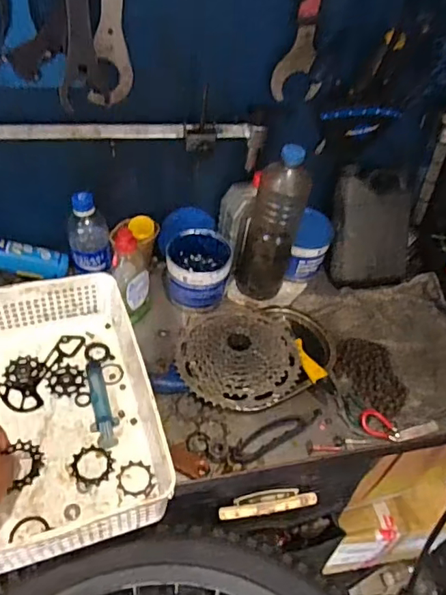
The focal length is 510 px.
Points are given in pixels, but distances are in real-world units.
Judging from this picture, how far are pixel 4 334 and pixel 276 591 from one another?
49.6 centimetres

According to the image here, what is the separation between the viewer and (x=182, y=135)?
0.725 meters

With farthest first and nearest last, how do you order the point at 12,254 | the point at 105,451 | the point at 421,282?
the point at 421,282, the point at 12,254, the point at 105,451

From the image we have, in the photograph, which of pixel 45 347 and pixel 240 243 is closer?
pixel 45 347

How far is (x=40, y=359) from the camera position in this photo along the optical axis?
69.3cm

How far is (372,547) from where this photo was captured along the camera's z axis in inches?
40.76

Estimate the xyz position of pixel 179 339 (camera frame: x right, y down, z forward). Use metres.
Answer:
(-0.063, 0.061, 0.747)

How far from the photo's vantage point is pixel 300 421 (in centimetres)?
67.0

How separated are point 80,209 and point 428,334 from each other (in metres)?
0.573

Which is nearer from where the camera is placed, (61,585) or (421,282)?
(61,585)

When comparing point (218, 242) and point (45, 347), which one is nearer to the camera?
point (45, 347)

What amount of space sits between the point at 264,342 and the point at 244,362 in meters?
0.054

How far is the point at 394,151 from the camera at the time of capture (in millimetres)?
843

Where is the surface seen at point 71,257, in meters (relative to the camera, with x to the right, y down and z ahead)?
(-0.239, -0.063, 0.803)

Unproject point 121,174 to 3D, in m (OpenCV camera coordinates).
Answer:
(-0.154, -0.187, 0.771)

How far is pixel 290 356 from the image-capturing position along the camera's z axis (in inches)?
28.99

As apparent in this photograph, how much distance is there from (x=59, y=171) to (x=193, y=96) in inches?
8.62

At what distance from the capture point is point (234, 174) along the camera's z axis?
2.668 feet

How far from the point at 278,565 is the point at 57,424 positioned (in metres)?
0.338

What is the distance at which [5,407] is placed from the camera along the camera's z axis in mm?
637

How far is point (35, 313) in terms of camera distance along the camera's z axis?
0.711m

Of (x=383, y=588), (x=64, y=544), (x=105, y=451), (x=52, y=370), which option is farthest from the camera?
(x=383, y=588)

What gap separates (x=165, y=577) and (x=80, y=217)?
50.7cm
